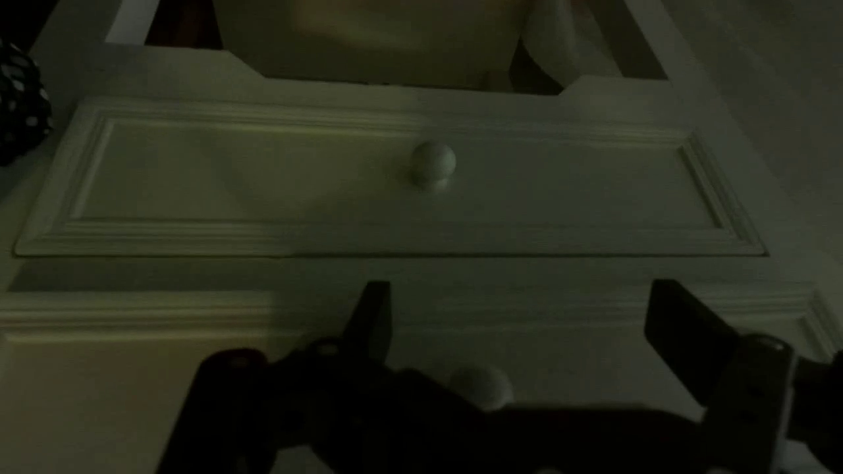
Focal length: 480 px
the small round knob located at (435,158) real width (centimeters) = 1.8
real distance the round white knob located at (481,394) to the small round knob located at (435,158) (centimeters) = 9.5
the top drawer or the round white knob located at (481,394) in front = round white knob
the small round knob located at (435,158) camera range (centimeters) = 19.7
the top drawer longest dimension (centimeters) = 28.7
